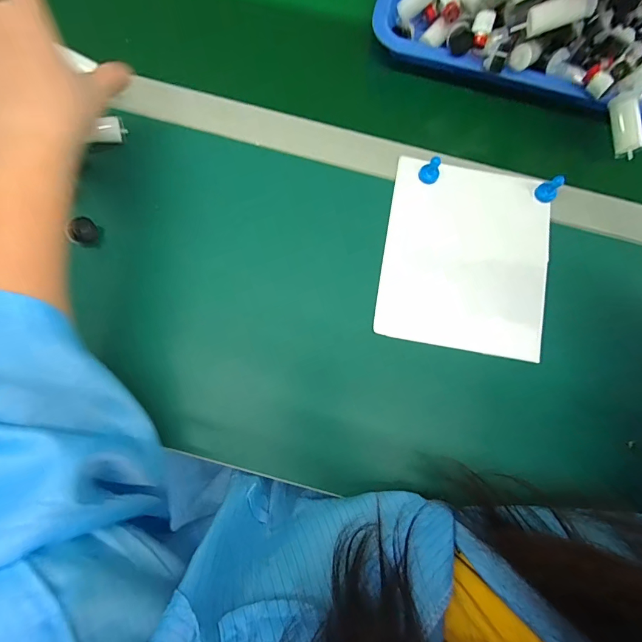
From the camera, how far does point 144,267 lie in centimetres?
34.5

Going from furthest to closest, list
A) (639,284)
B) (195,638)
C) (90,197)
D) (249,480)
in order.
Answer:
1. (639,284)
2. (90,197)
3. (249,480)
4. (195,638)

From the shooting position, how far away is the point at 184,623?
15.2 cm

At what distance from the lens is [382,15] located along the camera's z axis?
0.40 meters

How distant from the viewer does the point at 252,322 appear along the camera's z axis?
37.9 centimetres

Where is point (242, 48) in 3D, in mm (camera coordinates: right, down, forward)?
(-105, -350, 514)

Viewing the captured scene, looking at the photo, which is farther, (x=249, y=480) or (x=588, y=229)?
(x=588, y=229)

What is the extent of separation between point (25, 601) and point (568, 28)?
549 mm

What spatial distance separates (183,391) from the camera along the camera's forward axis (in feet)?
1.11

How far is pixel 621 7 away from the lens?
35.4 cm

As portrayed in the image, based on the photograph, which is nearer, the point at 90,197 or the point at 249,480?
the point at 249,480

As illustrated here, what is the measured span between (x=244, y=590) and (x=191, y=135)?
0.39m

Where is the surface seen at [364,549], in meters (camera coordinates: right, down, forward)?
(0.025, 0.136, 0.216)

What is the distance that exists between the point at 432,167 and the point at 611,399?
0.27 meters

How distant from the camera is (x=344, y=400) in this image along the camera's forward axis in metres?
0.37

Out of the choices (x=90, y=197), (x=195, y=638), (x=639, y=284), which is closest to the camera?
(x=195, y=638)

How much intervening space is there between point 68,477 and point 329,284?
0.885ft

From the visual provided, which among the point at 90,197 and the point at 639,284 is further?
the point at 639,284

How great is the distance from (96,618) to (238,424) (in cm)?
20.5

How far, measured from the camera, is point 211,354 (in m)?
0.36

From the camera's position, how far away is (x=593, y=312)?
379 mm

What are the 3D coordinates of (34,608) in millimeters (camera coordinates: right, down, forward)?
(-116, 116, 139)

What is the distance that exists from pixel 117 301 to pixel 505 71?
0.43 meters
